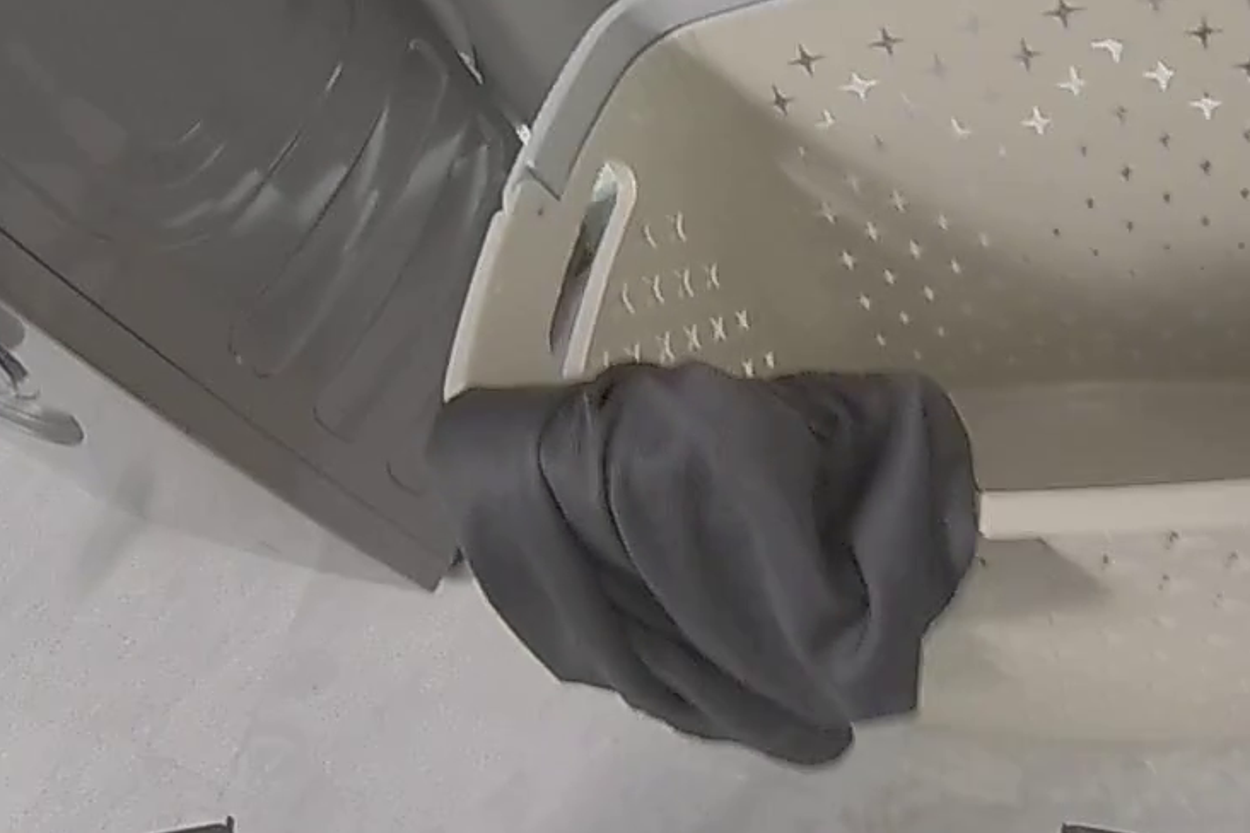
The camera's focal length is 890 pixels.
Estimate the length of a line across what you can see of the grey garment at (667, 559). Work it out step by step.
Real size ≈ 14.8 cm
Endpoints: (465, 550), (963, 574)
Apparent size = √((963 - 465)² + (574 - 550)²) = 499 px
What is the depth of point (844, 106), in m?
0.43
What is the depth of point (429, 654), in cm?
70.7
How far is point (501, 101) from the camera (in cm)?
76.4
